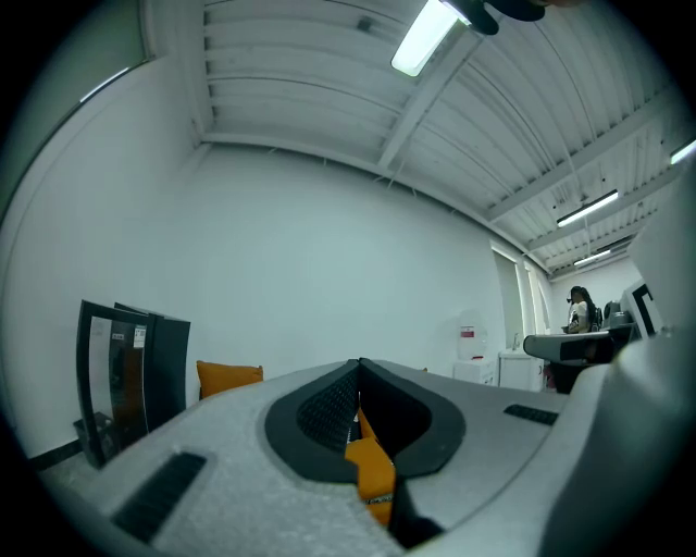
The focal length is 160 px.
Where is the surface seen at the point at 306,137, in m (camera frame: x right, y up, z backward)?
(-0.410, 1.295, -1.209)

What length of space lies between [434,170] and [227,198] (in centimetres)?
202.7

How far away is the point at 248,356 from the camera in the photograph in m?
0.90

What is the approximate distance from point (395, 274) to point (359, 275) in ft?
1.09

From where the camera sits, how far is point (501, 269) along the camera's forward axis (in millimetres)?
2114

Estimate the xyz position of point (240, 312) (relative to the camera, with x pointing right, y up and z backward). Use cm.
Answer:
(-71.9, -22.7, -94.8)

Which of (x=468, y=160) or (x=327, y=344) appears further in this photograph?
(x=468, y=160)

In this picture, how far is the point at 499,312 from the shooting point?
1.83m

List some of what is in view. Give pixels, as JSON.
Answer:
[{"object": "person", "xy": [578, 308]}, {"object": "orange cushion", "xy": [227, 376]}]

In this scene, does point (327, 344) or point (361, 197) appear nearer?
point (327, 344)

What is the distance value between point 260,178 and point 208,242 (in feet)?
2.23

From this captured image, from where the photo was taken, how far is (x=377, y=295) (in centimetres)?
128.3

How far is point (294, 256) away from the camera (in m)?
1.14

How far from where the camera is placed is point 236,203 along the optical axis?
1.07 metres

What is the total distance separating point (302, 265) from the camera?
114.6 centimetres

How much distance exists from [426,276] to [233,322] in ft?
5.32

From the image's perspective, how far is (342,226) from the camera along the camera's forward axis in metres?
1.31
